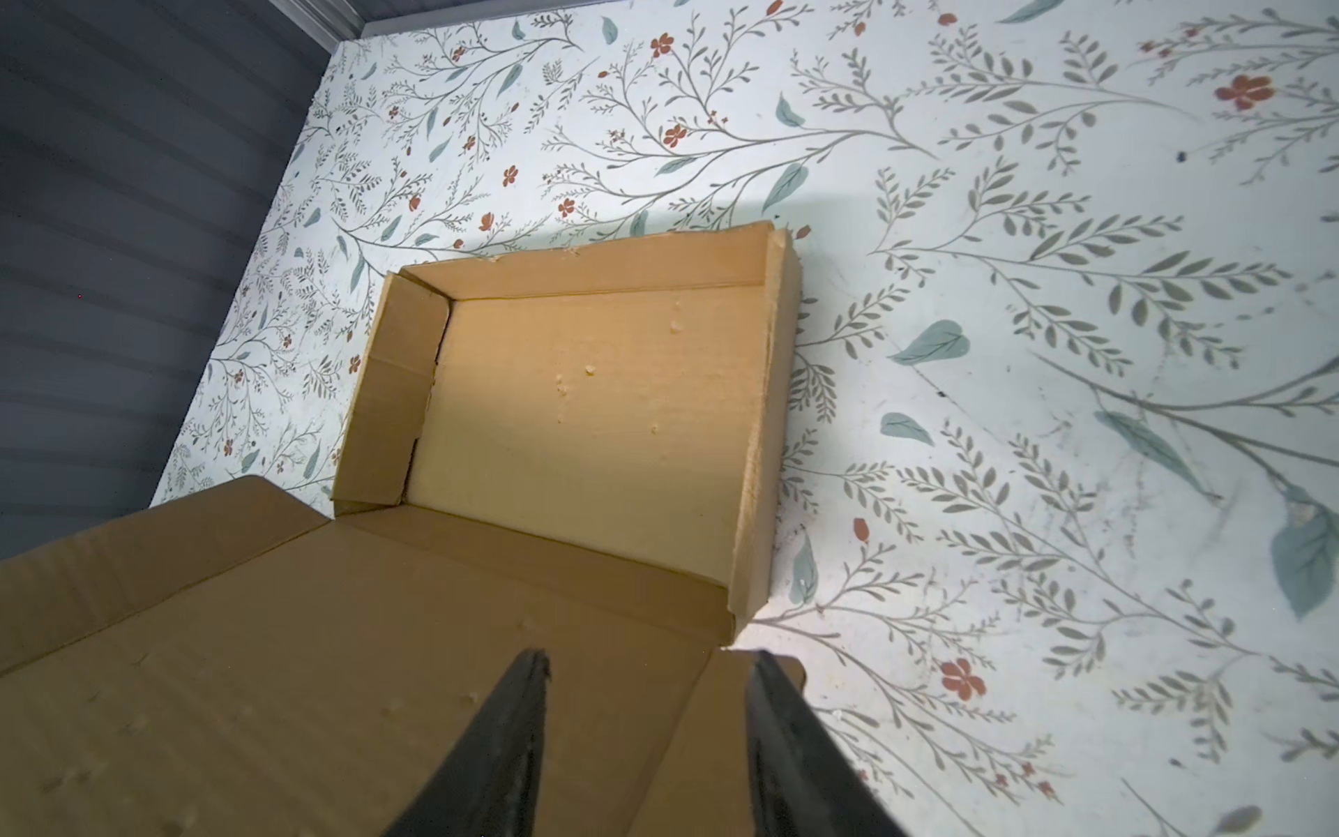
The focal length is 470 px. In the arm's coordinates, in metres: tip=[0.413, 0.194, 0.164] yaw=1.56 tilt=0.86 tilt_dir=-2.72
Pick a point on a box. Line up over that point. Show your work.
Box: pixel (625, 507)
Going straight down, the gripper lands at: (779, 606)
Offset right in the picture ≈ -0.083 m
Offset up in the picture ≈ 0.048 m
Picture right, in the arm's axes = (cos(yaw), sin(yaw)) = (cos(1.56), sin(1.56)) = (0.011, 1.000)
Picture up, in the arm's axes = (-sin(yaw), cos(yaw)) = (-1.000, 0.011)
Move = offset right · picture right + offset up · picture up = -0.083 · (0.011, 1.000) + 0.048 · (-1.000, 0.011) = (-0.049, -0.082) m
Goal = tip + move = (0.413, 0.194) + (-0.049, -0.082) = (0.364, 0.112) m
Length of the move = √((-0.049)² + (-0.082)²) = 0.096 m
Already lined up (within 0.02 m)? 0.096 ≥ 0.02, so no
